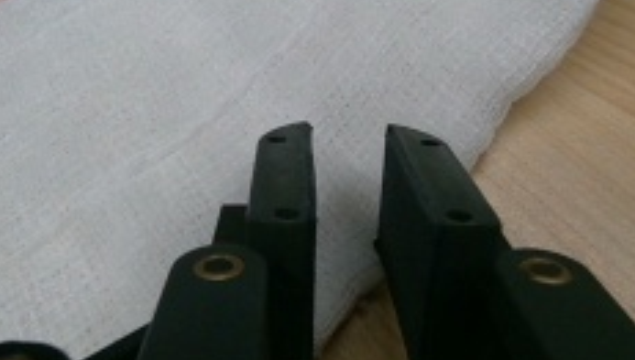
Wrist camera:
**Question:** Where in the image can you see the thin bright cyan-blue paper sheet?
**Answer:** not in frame

